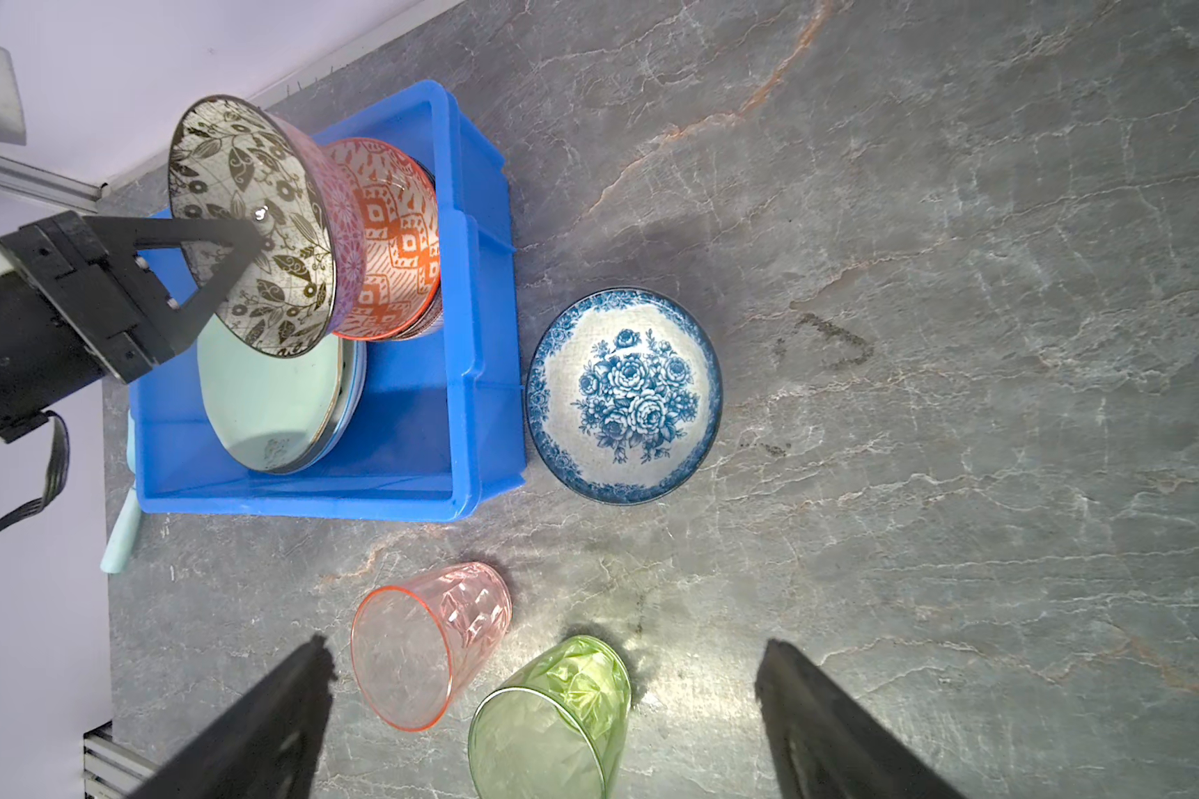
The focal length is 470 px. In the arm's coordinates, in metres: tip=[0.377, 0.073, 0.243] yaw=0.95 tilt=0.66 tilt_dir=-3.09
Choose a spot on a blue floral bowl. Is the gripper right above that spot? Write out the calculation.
Blue floral bowl: pixel (627, 375)
Going straight down, the gripper lands at: (697, 495)
Offset right in the picture ≈ -0.042 m
Offset up in the picture ≈ 0.074 m
Picture right, in the arm's axes = (cos(yaw), sin(yaw)) = (cos(0.95), sin(0.95)) = (0.582, 0.813)
Picture up, in the arm's axes = (-sin(yaw), cos(yaw)) = (-0.813, 0.582)
Move = offset right × picture right + offset up × picture up = -0.042 × (0.582, 0.813) + 0.074 × (-0.813, 0.582) = (-0.085, 0.009) m
New position = tip + move = (0.377, 0.073) + (-0.085, 0.009) = (0.292, 0.082) m
Length of the move = √((-0.085)² + 0.009²) = 0.085 m
Lined up (within 0.02 m)? 0.085 ≥ 0.02, so no
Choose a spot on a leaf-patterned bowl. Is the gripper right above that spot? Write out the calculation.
Leaf-patterned bowl: pixel (251, 169)
Going straight down, the gripper lands at: (697, 495)
Offset right in the picture ≈ -0.215 m
Offset up in the picture ≈ 0.178 m
Picture right, in the arm's axes = (cos(yaw), sin(yaw)) = (cos(0.95), sin(0.95)) = (0.582, 0.813)
Picture up, in the arm's axes = (-sin(yaw), cos(yaw)) = (-0.813, 0.582)
Move = offset right × picture right + offset up × picture up = -0.215 × (0.582, 0.813) + 0.178 × (-0.813, 0.582) = (-0.270, -0.071) m
New position = tip + move = (0.377, 0.073) + (-0.270, -0.071) = (0.107, 0.002) m
Length of the move = √((-0.270)² + (-0.071)²) = 0.279 m
Lined up (within 0.02 m)? 0.279 ≥ 0.02, so no
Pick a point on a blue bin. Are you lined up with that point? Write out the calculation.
Blue bin: pixel (432, 450)
Going straight down, the gripper lands at: (697, 495)
Offset right in the picture ≈ -0.210 m
Offset up in the picture ≈ 0.023 m
Picture right, in the arm's axes = (cos(yaw), sin(yaw)) = (cos(0.95), sin(0.95)) = (0.582, 0.813)
Picture up, in the arm's axes = (-sin(yaw), cos(yaw)) = (-0.813, 0.582)
Move = offset right × picture right + offset up × picture up = -0.210 × (0.582, 0.813) + 0.023 × (-0.813, 0.582) = (-0.141, -0.157) m
New position = tip + move = (0.377, 0.073) + (-0.141, -0.157) = (0.236, -0.084) m
Length of the move = √((-0.141)² + (-0.157)²) = 0.211 m
Lined up (within 0.02 m)? 0.211 ≥ 0.02, so no
